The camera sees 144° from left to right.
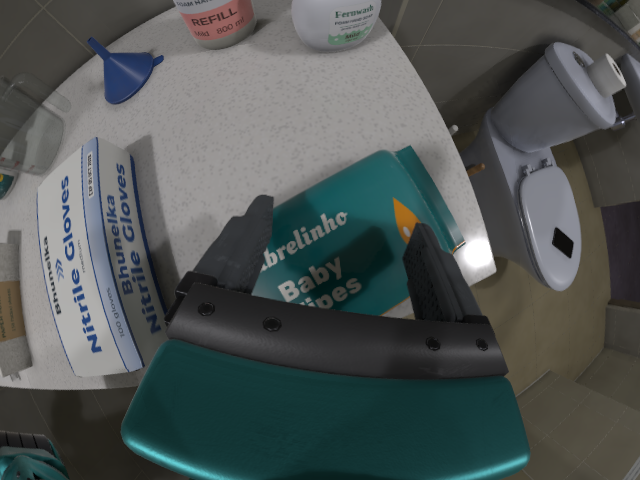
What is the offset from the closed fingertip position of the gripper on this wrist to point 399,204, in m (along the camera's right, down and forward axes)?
(0.043, -0.018, 0.020)

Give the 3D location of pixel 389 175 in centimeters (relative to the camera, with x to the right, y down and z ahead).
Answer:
(5.0, -4.6, 17.4)

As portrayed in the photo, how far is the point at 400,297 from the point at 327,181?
3.88 inches

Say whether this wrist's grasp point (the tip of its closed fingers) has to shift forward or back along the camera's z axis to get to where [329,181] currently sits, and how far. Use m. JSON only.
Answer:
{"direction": "forward", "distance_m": 0.026}

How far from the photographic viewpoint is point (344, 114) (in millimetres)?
229

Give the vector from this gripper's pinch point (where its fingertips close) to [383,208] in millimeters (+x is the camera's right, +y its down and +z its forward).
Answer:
(31, -15, 20)

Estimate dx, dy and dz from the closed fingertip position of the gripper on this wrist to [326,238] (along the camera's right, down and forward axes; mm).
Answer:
(-9, 6, 18)

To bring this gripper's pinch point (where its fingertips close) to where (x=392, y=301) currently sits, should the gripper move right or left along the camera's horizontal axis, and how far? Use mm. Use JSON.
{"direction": "right", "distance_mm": 38}

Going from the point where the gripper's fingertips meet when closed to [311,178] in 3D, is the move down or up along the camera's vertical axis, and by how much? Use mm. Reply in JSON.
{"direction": "up", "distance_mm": 49}

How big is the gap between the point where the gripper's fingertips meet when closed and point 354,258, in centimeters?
2.8

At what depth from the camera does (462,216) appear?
227 mm

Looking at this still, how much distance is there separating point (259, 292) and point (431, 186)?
0.164 m

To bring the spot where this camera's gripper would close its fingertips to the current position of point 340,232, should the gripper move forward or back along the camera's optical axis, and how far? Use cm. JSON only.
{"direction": "forward", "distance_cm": 1.9}

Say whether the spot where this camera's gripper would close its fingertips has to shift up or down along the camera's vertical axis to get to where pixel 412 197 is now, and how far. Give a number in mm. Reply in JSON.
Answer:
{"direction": "up", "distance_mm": 24}

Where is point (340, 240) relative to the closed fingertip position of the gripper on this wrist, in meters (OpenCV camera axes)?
(0.000, 0.007, 0.018)

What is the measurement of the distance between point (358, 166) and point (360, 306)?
100 millimetres

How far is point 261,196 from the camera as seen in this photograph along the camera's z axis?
0.460 feet

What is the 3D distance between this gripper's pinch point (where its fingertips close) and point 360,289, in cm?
4.6

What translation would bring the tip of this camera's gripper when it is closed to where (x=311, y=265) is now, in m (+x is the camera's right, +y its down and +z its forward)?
(-0.019, 0.024, 0.017)

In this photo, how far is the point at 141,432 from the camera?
0.098 feet
